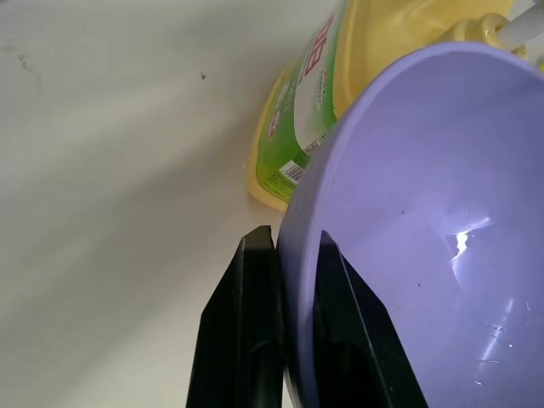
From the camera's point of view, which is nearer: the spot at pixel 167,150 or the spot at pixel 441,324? the spot at pixel 441,324
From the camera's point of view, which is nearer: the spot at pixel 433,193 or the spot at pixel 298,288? the spot at pixel 298,288
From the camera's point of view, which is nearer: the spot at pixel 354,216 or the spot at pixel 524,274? the spot at pixel 354,216
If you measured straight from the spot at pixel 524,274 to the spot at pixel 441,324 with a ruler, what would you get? 4.5 cm
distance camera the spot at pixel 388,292 13.2 cm
